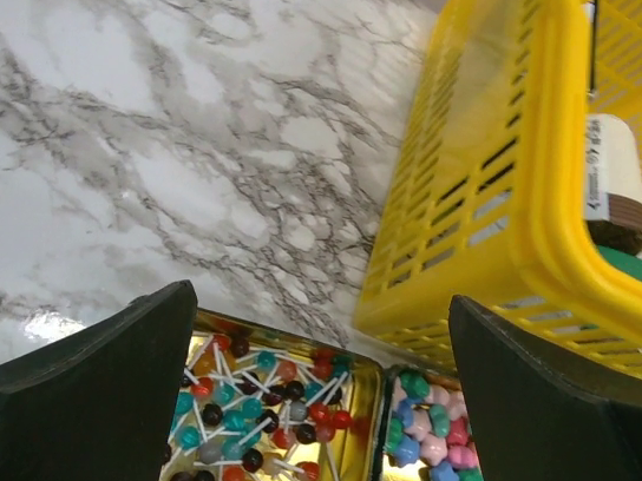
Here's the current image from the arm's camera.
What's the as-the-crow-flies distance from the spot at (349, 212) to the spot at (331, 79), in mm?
138
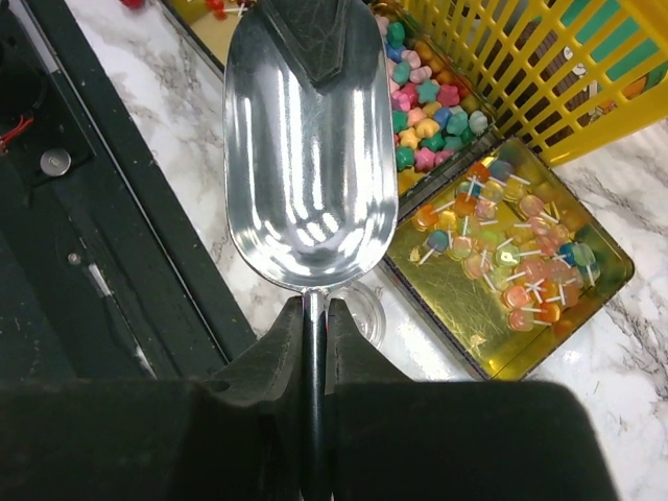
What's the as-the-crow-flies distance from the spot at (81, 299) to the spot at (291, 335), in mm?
376
